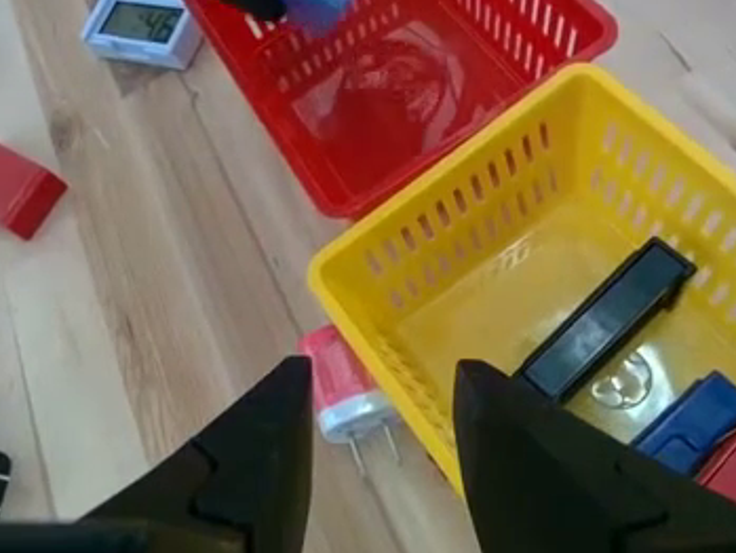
- Which side edge, left or right, could the black bar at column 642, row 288 reach only after the longer sideways trip?
- Left
- If the photo is trimmed a little at a time from the top, which of the black bar or the small blue block at column 680, row 437 gets cut off first?
- The black bar
- Which direction, right or left, would a camera pan that heads toward the black bar?
- Right
